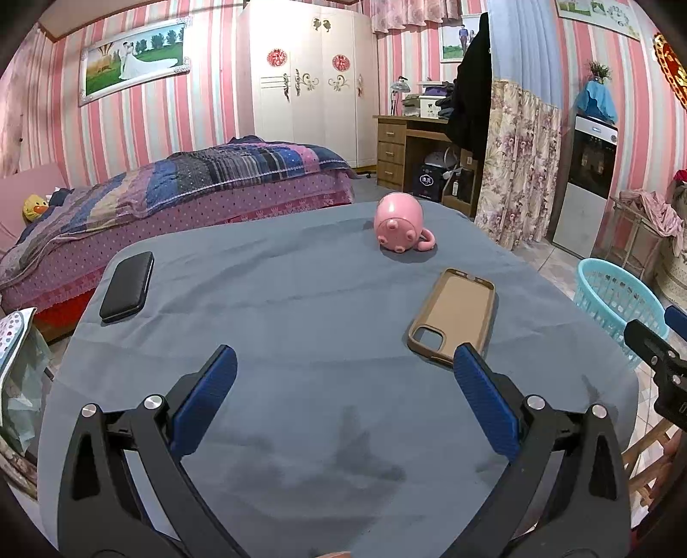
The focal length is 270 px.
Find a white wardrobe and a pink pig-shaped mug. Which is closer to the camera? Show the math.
White wardrobe: at (309, 77), depth ≈ 218.9 cm
Pink pig-shaped mug: at (399, 223), depth ≈ 36.6 cm
Comparison: 36.6 < 218.9
Closer to the camera: pink pig-shaped mug
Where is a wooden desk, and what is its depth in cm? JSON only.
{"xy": [407, 145], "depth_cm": 217.1}
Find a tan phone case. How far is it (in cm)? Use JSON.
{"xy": [455, 316], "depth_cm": 27.2}
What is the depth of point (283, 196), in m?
1.207
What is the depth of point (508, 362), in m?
0.214
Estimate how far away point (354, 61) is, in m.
2.336
